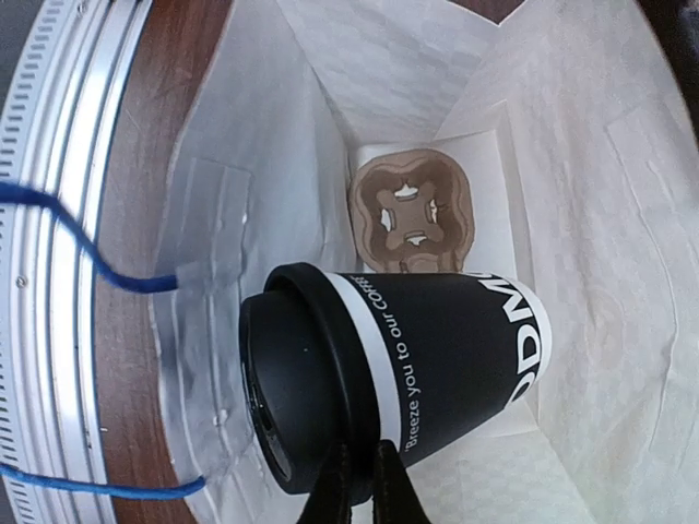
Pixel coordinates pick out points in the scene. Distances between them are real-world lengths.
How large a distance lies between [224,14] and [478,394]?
0.394m

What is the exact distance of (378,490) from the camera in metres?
0.068

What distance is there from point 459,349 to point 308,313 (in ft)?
0.160

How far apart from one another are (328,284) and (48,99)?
0.350 meters

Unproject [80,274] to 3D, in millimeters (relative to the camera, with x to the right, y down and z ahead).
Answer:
(-241, 13, 264)

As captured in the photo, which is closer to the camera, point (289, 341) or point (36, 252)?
point (289, 341)

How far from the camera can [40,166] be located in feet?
0.799

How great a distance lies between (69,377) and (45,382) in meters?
0.028

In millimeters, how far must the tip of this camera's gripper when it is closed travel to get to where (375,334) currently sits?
35

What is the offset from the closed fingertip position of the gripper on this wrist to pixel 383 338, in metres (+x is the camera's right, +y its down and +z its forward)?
(0.006, -0.034, 0.004)

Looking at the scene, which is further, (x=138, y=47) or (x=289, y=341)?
(x=138, y=47)

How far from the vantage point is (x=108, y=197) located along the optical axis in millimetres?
274

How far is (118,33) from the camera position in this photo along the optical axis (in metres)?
0.265

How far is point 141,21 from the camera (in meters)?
0.273

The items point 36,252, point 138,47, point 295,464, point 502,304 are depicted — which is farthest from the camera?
point 138,47

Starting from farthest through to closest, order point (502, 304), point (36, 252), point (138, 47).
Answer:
1. point (138, 47)
2. point (36, 252)
3. point (502, 304)

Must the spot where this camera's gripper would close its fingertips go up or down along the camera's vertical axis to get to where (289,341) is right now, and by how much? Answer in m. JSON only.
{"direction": "up", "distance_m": 0.034}

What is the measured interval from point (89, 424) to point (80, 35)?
37.6cm

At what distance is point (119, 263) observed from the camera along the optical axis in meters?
0.279

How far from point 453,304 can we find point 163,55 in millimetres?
345

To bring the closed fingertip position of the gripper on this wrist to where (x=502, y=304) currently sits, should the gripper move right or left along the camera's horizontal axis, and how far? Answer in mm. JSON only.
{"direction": "right", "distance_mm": 55}

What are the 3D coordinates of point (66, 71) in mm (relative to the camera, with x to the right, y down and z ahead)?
(-275, -179, 246)

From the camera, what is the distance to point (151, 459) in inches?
11.21

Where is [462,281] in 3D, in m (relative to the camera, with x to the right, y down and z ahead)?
(0.040, 0.008, 0.135)

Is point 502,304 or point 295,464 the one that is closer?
point 295,464

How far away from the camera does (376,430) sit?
8.8 centimetres

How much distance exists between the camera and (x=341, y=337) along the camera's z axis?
9.0 cm
